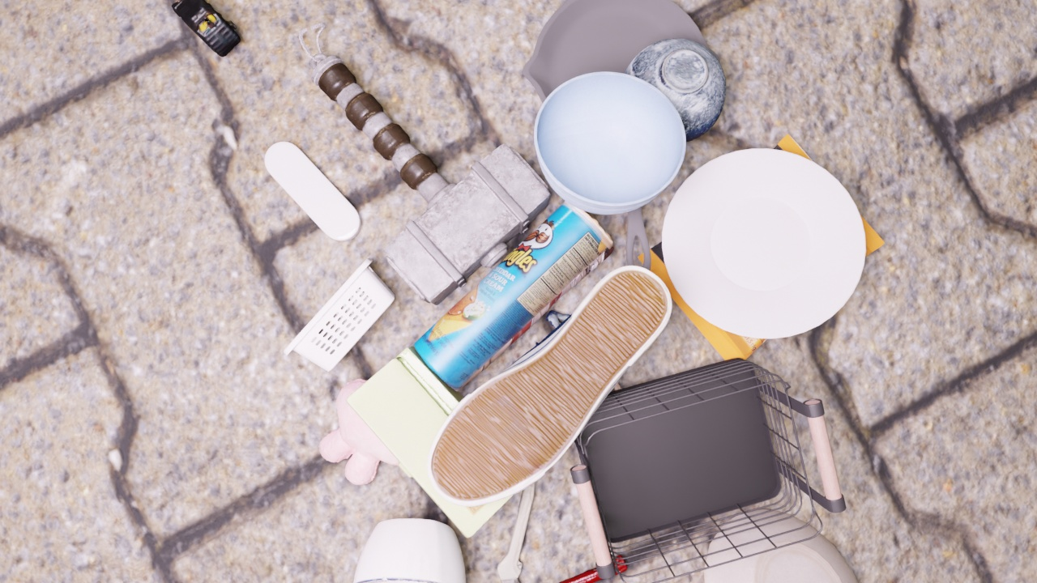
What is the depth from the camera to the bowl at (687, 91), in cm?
78.3
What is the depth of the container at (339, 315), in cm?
79.1
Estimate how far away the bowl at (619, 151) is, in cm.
75.7
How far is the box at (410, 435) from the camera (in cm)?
76.7
